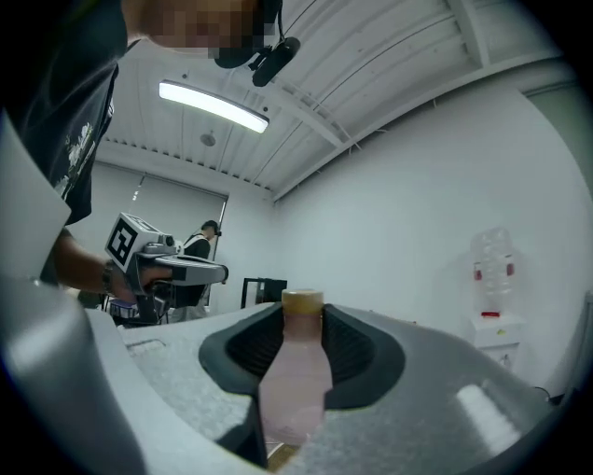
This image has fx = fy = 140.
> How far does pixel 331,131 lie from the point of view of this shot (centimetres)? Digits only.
156
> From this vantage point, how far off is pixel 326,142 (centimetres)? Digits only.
194
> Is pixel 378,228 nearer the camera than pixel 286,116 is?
yes
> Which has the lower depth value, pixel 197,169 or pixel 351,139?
pixel 351,139
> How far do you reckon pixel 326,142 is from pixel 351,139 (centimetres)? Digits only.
47
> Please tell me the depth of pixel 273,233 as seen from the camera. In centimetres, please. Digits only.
330
